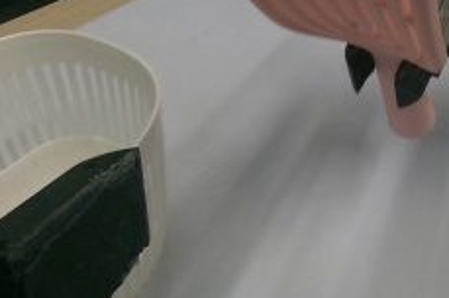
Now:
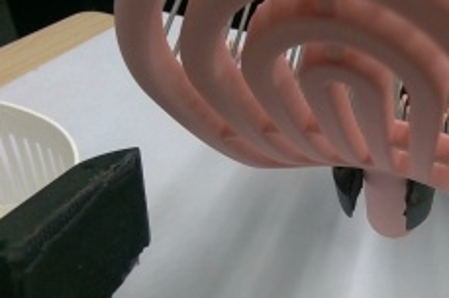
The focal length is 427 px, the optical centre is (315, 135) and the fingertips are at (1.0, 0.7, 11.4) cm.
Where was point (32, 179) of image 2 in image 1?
[105, 111]
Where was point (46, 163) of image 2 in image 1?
[120, 95]
